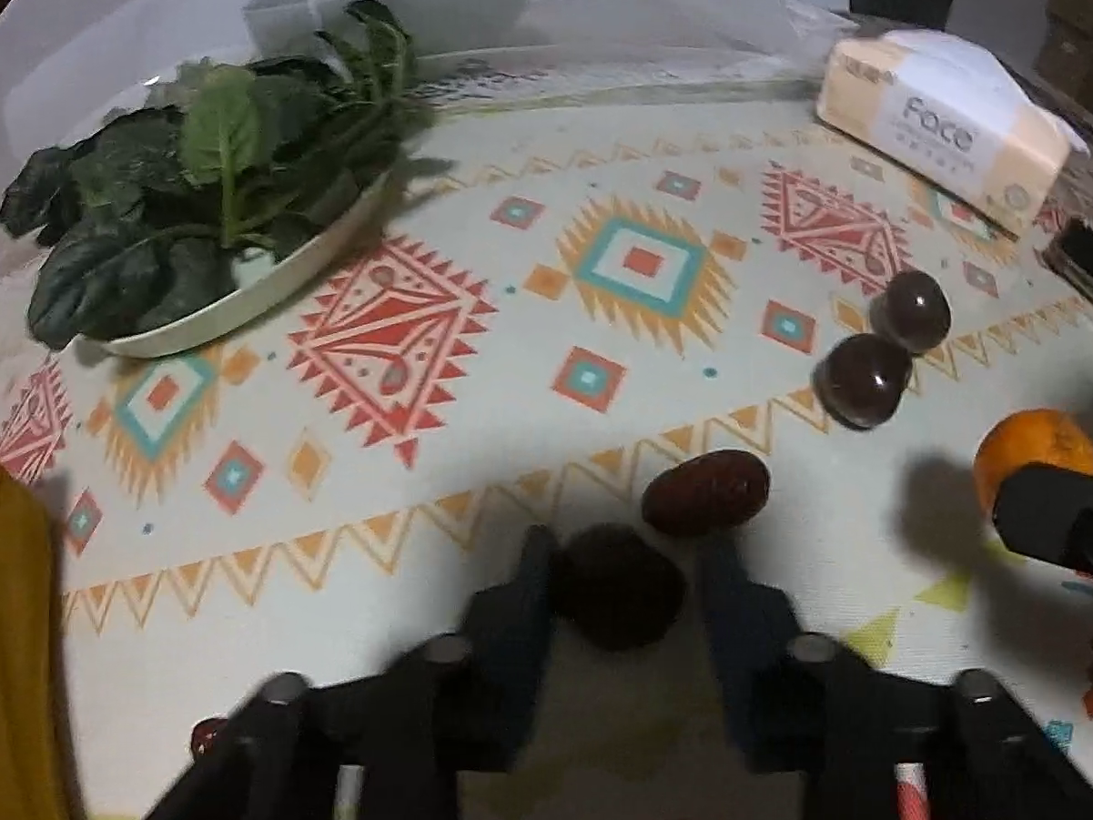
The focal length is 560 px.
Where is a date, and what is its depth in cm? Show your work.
Position in the image: (706, 492)
Opposite edges: (644, 519), (769, 472)
Apparent size = √((769 - 644)² + (519 - 472)²) = 134 px
Real size ≈ 3.2 cm
Depth = focal length × real size / apparent size = 560 × 3.2 / 134 = 13.4 cm
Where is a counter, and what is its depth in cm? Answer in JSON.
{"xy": [454, 418], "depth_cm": 15.3}
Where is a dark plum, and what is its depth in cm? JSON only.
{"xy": [620, 597], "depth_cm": 11.5}
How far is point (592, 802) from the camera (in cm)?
9.7
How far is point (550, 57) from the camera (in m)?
0.26
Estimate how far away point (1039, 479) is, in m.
0.09
